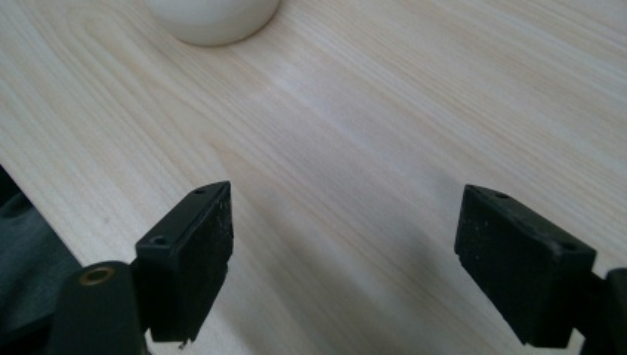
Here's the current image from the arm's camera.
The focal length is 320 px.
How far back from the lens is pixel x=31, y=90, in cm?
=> 15.2
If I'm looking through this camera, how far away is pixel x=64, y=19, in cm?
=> 16.5
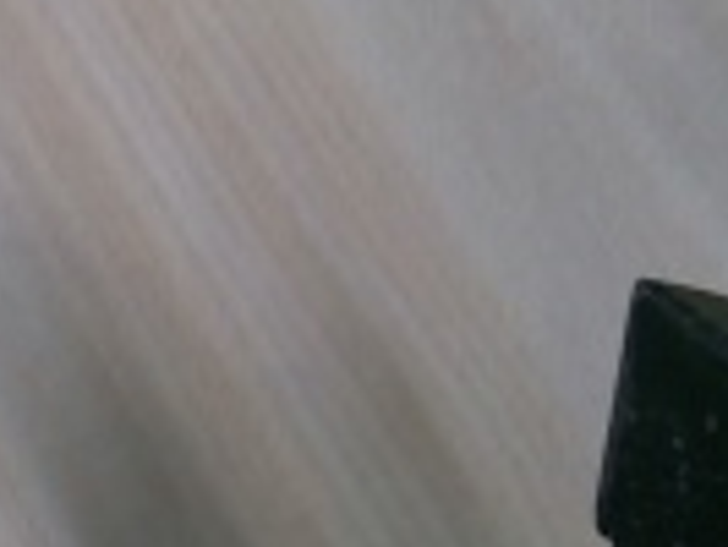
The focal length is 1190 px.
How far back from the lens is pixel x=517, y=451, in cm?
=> 14.4
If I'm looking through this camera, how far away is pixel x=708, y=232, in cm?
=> 14.8
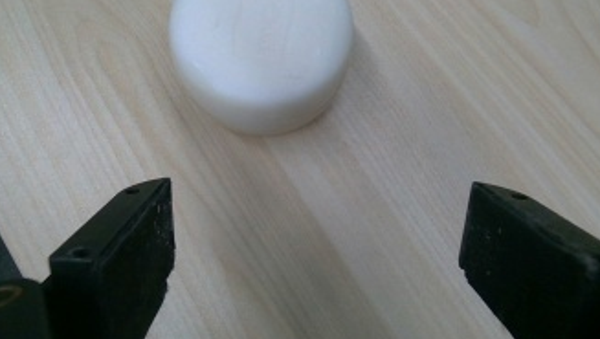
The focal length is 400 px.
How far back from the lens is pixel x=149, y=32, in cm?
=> 16.6
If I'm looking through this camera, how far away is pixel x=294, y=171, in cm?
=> 16.2
